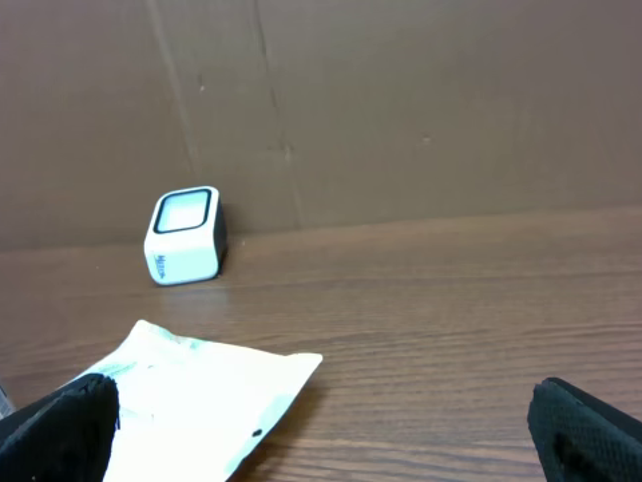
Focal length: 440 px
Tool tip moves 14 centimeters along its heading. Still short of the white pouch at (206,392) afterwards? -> Yep.
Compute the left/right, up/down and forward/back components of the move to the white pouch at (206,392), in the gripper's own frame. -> Left: 9.3 centimeters / down: 17.3 centimeters / forward: 18.0 centimeters.
